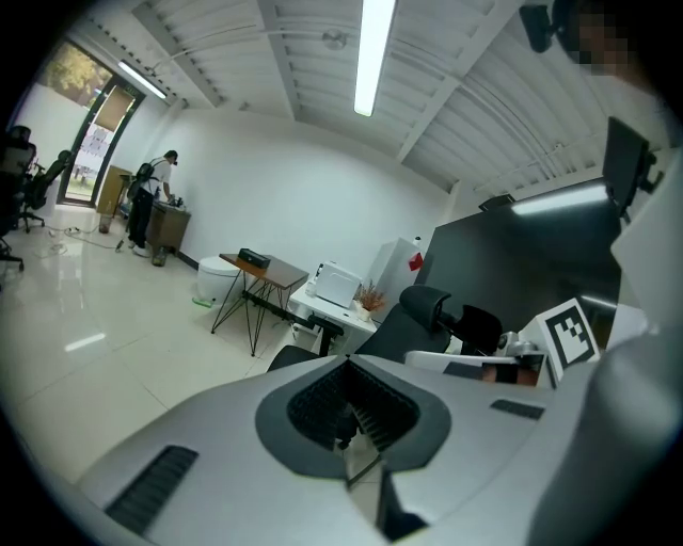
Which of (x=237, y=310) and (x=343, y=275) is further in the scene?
(x=237, y=310)

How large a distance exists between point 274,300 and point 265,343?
73.0 cm

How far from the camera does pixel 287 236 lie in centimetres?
196.6

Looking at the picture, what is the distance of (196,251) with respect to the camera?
1.92 m

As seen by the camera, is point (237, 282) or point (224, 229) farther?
point (224, 229)

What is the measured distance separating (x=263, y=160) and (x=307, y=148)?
0.65 m

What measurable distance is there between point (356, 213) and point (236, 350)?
6.454 ft

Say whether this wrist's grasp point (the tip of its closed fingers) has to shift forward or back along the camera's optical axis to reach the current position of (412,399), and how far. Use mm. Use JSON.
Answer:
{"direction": "back", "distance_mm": 46}

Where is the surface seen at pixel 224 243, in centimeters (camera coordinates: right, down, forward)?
(-167.2, -44.5, 193.4)

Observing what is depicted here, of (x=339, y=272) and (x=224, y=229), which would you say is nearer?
(x=339, y=272)

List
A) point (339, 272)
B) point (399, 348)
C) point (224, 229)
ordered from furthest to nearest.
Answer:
point (224, 229) → point (339, 272) → point (399, 348)

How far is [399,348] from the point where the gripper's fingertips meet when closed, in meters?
0.67

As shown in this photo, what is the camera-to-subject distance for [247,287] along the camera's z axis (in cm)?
196.5

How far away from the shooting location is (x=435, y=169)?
1874 mm

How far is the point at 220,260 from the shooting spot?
1.59 metres

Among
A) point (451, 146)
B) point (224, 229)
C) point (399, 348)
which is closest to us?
point (399, 348)

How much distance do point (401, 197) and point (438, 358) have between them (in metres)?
2.24

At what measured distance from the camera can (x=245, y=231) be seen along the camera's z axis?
193.2cm

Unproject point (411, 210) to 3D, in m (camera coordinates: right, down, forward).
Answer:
(0.901, -0.874, 1.994)

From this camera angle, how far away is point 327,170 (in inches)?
74.32

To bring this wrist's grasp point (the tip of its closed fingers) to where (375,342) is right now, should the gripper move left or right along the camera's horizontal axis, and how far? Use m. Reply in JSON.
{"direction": "right", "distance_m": 0.166}

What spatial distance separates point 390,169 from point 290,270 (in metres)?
1.85

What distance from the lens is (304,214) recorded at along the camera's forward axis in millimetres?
1945

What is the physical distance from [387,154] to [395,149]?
0.454 ft

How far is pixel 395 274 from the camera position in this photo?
146.0 centimetres

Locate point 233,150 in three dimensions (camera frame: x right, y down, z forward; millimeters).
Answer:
(-1658, -1864, 1766)

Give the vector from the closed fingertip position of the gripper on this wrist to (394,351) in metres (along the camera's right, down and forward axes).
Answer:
(0.221, 0.296, 0.573)
